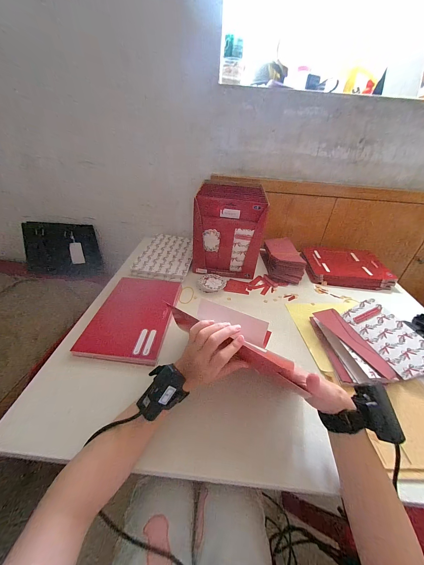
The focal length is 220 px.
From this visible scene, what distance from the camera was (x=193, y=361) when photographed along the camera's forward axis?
1.064ft

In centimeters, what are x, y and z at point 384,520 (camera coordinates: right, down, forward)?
(20.3, 28.0, 25.5)

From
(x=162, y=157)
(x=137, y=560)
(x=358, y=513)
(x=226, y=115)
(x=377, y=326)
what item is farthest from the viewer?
(x=162, y=157)

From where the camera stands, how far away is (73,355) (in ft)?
1.445

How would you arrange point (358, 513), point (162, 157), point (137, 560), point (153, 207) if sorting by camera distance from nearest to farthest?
point (358, 513) → point (137, 560) → point (162, 157) → point (153, 207)

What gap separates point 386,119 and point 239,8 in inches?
29.74

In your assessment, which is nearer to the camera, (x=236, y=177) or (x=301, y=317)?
(x=301, y=317)

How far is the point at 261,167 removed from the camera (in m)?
0.771

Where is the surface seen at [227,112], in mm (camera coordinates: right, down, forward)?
(49, -541, 692)

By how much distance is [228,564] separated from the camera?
0.980 ft

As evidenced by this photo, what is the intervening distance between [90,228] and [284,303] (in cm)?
81.5

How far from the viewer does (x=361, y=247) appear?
909 mm

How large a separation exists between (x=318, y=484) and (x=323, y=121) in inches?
35.75

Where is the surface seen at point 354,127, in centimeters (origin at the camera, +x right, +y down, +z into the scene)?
(45.7, -49.6, 69.7)

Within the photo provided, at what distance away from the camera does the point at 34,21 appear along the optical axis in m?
0.619

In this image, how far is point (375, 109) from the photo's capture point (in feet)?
2.197

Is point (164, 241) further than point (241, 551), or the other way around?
point (164, 241)

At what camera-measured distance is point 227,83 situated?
68.8 cm

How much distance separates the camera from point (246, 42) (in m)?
0.875

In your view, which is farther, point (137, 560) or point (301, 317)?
point (301, 317)

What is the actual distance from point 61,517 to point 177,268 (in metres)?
0.544

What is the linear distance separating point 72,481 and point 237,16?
1.450 m

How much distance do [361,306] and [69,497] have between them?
2.084 ft
